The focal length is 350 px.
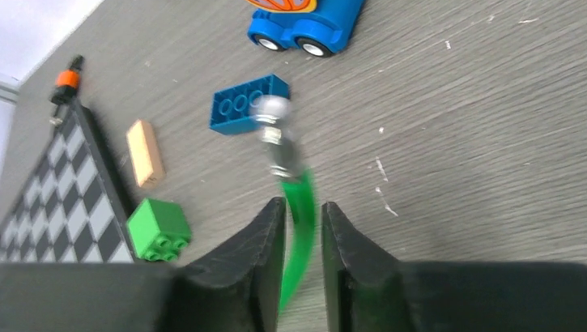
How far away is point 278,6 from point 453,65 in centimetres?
12.0

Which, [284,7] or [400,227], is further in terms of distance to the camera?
[284,7]

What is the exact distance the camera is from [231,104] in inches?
10.90

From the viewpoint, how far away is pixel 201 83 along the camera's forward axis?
0.35 m

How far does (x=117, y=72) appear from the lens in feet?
1.55

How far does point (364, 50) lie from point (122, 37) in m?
0.39

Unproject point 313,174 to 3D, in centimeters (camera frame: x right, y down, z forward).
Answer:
(1.4, 0.6, 23.7)

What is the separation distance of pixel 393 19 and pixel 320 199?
13.0 centimetres

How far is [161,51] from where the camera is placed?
41.4cm

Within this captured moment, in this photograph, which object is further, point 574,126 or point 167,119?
point 167,119

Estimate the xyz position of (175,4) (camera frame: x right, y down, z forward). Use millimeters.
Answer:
(-141, -193, 425)

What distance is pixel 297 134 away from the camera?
10.05 inches

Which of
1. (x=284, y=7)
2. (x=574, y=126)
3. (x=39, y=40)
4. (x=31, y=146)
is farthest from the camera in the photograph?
(x=39, y=40)

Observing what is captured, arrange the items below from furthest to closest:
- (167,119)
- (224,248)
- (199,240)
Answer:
(167,119)
(199,240)
(224,248)

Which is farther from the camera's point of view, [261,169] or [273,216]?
[261,169]

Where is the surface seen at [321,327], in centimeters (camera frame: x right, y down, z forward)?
(1.6, 9.6, 20.5)

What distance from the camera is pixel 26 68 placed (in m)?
0.74

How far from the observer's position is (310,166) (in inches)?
9.50

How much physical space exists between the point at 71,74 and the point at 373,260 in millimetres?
593

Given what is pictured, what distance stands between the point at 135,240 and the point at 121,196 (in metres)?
0.08

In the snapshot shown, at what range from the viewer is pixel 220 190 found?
0.949ft

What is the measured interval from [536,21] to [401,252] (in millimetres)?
142

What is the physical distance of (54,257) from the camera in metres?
0.39
